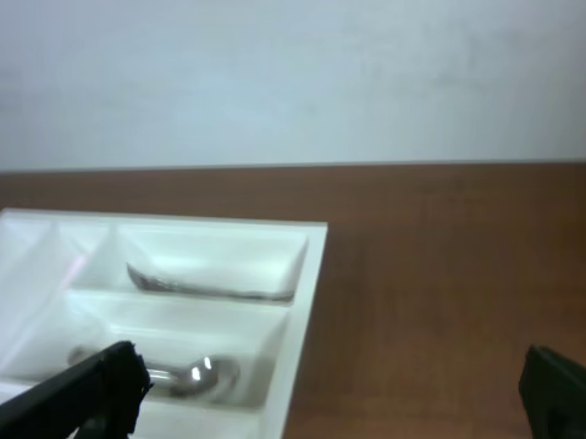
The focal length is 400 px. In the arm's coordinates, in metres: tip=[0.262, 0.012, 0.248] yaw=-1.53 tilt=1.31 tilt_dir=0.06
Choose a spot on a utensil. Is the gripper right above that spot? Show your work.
Utensil: at (147, 282)
Where the gripper would land: below the picture
Gap right in the picture ≈ -0.237 m
Gap up in the picture ≈ 0.263 m
Picture right, in the arm's axes = (cos(yaw), sin(yaw)) = (cos(-1.53), sin(-1.53)) = (0.041, -0.999)
Picture up, in the arm's axes = (-sin(yaw), cos(yaw)) = (0.999, 0.041)
Move = gap right × picture right + gap up × picture up = -0.237 × (0.041, -0.999) + 0.263 × (0.999, 0.041) = (0.253, 0.248) m
Target = tip + move = (0.262, 0.012) + (0.253, 0.248) = (0.515, 0.260) m
Distance to move = √(0.253² + 0.248²) = 0.354 m
Lined up (within 0.02 m)? 0.354 ≥ 0.02, so no
